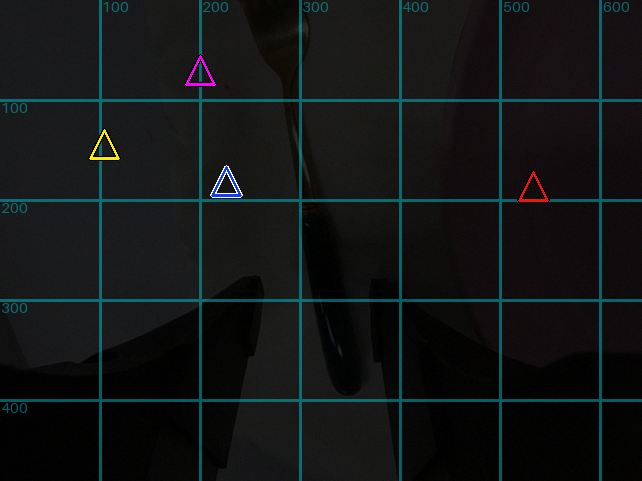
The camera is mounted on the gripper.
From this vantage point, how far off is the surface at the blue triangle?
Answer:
17.2 centimetres.
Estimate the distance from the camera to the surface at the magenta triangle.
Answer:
15.8 centimetres.
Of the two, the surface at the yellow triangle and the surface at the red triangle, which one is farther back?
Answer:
The surface at the yellow triangle.
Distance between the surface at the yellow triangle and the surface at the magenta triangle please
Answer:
9.8 centimetres.
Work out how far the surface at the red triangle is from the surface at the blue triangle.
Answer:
12.1 centimetres.
